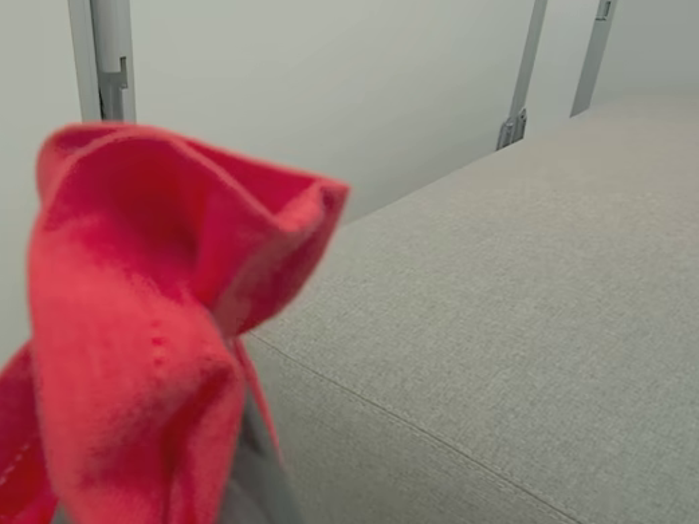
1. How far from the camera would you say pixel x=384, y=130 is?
Approximately 1.213 m.
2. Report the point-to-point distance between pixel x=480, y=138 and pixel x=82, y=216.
Approximately 1.529 m.
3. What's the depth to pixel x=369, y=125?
Approximately 1.168 m.
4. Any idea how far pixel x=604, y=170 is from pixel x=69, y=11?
Approximately 0.611 m.
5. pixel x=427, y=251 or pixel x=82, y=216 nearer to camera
Pixel x=82, y=216.
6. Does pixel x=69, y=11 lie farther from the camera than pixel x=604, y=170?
No.
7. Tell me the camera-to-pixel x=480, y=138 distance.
Approximately 1.552 m.
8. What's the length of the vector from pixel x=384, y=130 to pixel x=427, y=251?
Approximately 0.611 m.
